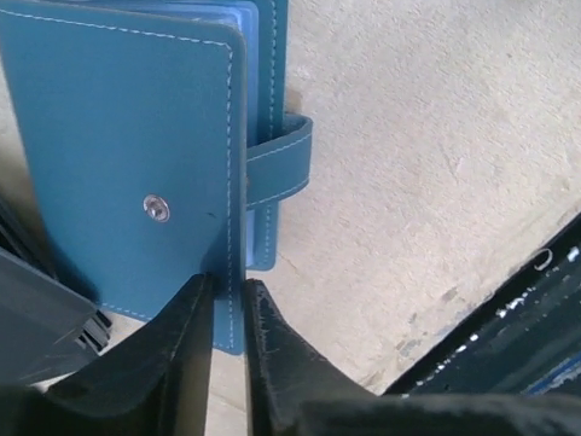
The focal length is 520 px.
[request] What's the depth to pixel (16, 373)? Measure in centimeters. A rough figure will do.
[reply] About 18 cm.
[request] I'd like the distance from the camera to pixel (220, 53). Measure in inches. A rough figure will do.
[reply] About 4 in.
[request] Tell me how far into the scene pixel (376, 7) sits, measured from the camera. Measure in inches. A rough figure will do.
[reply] About 6 in.
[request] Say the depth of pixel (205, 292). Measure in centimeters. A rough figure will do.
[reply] About 14 cm.
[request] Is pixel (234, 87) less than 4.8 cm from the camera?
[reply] No.
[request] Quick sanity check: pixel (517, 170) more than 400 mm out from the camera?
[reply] No.
